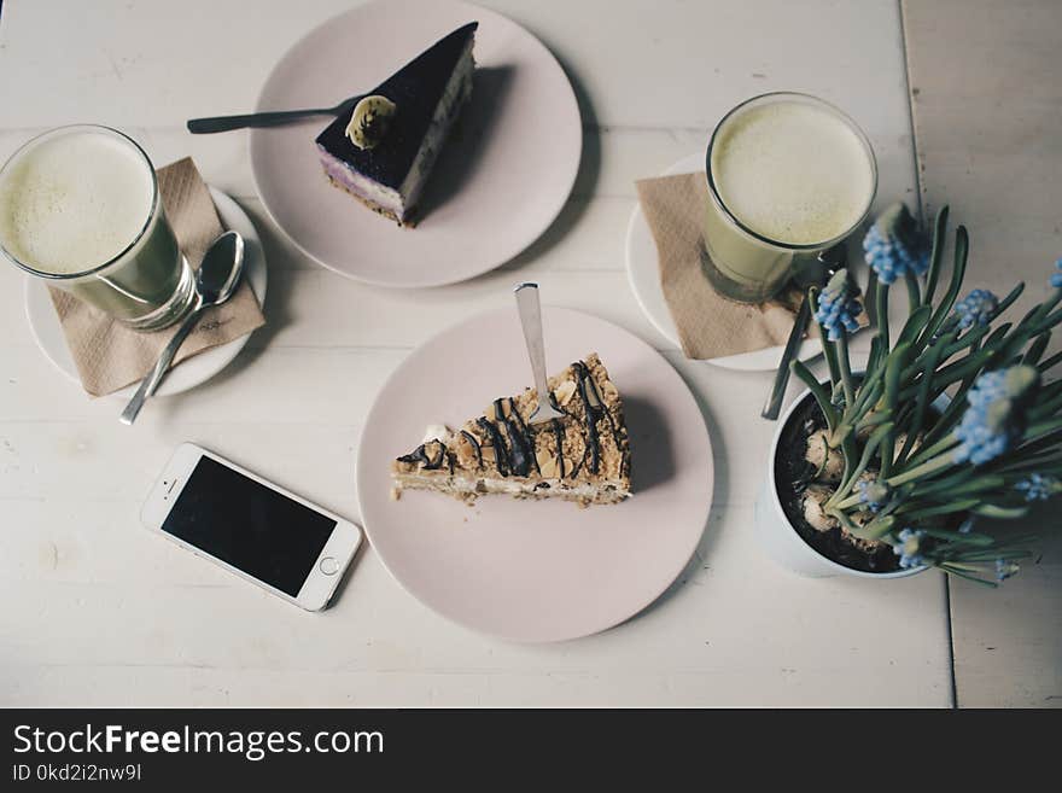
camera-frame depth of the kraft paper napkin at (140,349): 77 cm
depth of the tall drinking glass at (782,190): 74 cm
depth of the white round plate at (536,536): 76 cm
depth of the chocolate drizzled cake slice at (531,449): 74 cm
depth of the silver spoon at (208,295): 78 cm
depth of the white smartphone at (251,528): 76 cm
